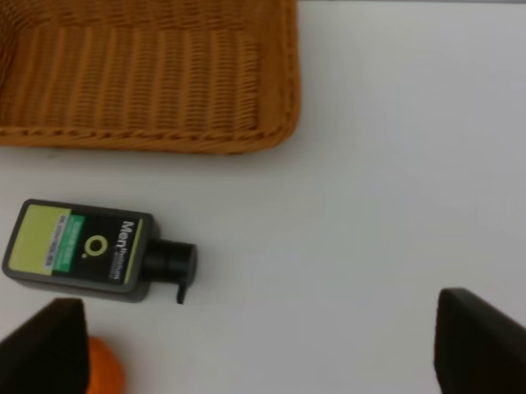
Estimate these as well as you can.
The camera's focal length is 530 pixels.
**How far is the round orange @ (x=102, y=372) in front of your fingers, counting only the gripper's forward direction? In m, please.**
~0.186 meters

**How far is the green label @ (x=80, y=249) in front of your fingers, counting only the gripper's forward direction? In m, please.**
~0.237 meters

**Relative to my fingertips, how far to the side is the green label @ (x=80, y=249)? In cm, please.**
Left: 12.0 centimeters

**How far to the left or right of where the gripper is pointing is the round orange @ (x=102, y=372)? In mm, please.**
Left: 98 millimeters

